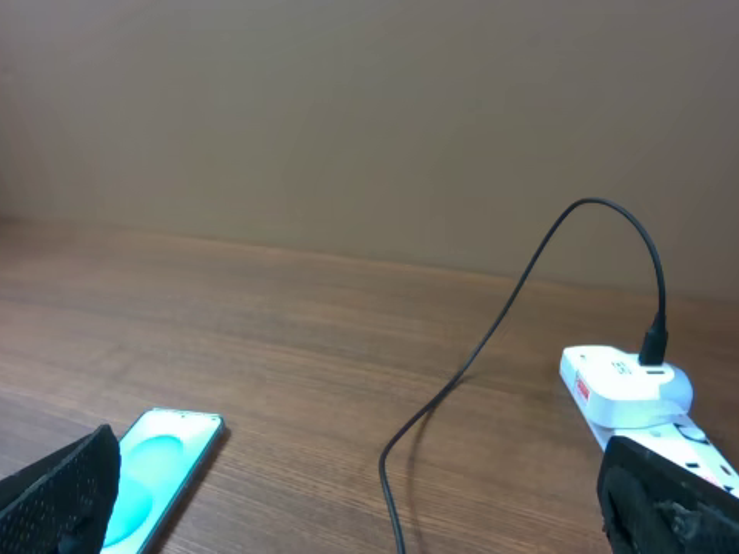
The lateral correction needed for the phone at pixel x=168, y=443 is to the left.
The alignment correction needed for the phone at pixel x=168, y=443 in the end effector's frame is 5.4 in left and 7.2 in down.
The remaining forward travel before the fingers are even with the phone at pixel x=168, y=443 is 7.8 in.
